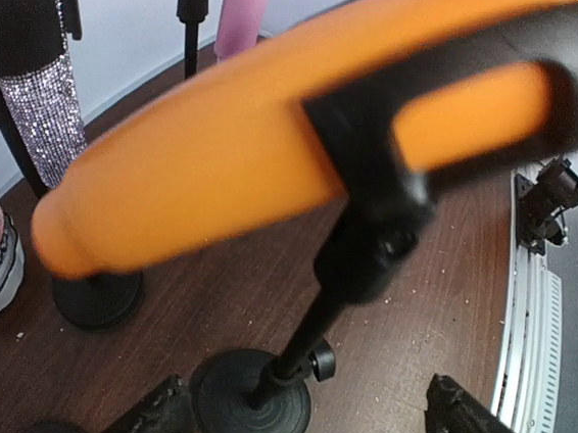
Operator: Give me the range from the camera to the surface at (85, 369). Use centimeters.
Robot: 28.7 cm.
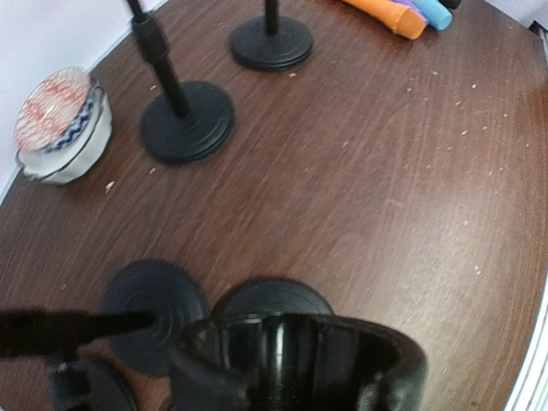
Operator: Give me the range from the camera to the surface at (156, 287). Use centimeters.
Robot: 23.9 cm.
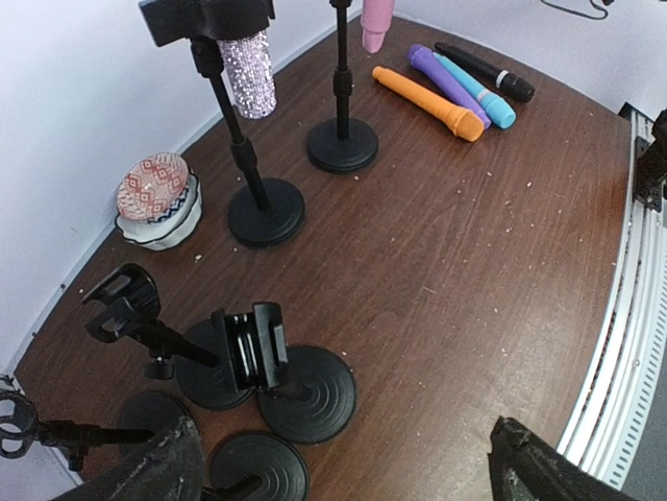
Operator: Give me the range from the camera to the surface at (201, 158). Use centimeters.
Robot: 53.8 cm.
